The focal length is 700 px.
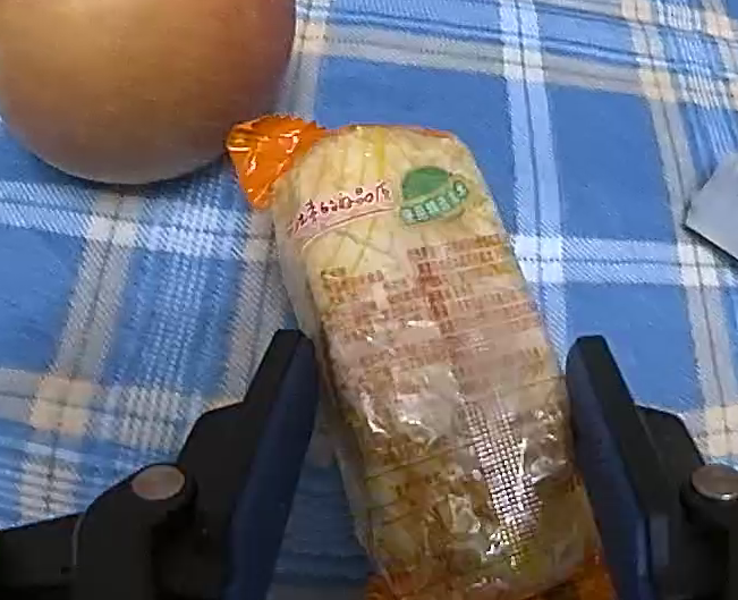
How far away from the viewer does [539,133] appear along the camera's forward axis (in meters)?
0.18

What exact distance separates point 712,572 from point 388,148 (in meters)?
0.09

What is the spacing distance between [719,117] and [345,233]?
15.0cm

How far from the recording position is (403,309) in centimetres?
11.4

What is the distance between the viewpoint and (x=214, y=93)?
0.429 ft

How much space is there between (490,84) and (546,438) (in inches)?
4.62

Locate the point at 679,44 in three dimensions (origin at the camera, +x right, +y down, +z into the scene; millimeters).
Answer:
(107, -86, 211)

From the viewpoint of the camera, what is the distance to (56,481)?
128 mm

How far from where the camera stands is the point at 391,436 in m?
0.11

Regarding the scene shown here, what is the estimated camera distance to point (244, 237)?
0.16m

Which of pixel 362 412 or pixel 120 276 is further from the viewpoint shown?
pixel 120 276

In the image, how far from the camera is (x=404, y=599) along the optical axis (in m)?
0.10

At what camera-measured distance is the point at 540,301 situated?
0.531 feet

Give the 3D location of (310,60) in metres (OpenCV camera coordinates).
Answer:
(-0.017, -0.065, 0.185)

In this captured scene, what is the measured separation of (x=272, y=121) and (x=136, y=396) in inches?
2.46

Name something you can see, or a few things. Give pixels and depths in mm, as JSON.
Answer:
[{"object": "apple", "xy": [137, 30], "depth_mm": 116}, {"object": "snack wrapper", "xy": [435, 375], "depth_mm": 111}]

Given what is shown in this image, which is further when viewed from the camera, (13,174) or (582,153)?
(582,153)

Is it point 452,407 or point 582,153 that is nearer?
point 452,407
